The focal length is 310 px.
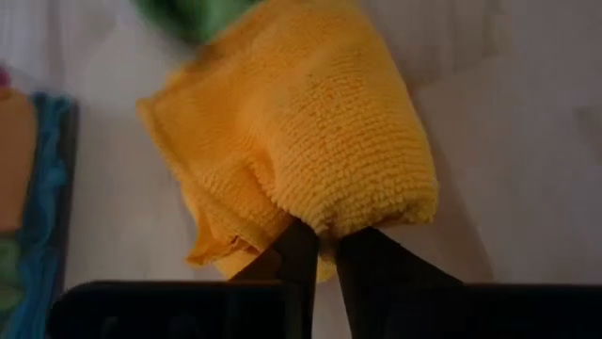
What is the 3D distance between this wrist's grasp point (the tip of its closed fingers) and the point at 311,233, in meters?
0.027

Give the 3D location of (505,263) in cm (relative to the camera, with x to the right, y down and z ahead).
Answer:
(7.4, 3.3, 11.0)

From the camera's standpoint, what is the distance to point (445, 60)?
0.135 m

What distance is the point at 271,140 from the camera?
0.358ft

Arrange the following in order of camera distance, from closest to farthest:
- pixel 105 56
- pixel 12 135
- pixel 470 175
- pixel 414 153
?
pixel 414 153, pixel 470 175, pixel 12 135, pixel 105 56

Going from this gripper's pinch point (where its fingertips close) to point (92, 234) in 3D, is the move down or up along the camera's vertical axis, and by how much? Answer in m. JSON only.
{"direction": "down", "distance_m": 0.023}

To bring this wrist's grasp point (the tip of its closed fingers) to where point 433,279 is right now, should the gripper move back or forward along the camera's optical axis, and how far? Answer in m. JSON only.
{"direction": "back", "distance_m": 0.050}

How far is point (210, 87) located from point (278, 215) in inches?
3.09

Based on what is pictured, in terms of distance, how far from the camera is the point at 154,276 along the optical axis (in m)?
0.174

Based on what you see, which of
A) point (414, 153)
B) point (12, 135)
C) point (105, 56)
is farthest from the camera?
point (105, 56)

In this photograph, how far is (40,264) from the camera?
197 mm

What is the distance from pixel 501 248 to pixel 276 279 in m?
0.094

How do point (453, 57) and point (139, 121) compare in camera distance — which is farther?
point (139, 121)

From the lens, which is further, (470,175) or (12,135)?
(12,135)

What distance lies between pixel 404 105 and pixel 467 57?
0.050m

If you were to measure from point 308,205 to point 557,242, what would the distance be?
0.293ft

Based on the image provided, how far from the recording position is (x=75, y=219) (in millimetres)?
215

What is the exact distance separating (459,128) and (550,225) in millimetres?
48

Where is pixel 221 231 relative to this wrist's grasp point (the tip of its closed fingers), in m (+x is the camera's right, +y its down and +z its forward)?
(-0.043, 0.004, 0.012)

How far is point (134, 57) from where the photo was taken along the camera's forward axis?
0.750 feet

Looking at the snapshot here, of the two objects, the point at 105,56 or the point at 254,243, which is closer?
the point at 254,243

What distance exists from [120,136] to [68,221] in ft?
0.241

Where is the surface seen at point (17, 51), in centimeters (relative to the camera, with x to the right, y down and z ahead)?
(-29.6, -12.5, 31.2)

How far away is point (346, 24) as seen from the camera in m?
0.121

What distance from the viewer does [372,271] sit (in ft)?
0.218

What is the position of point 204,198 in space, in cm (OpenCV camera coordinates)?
(-4.0, 1.0, 12.3)

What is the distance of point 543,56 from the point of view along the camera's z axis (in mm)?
119
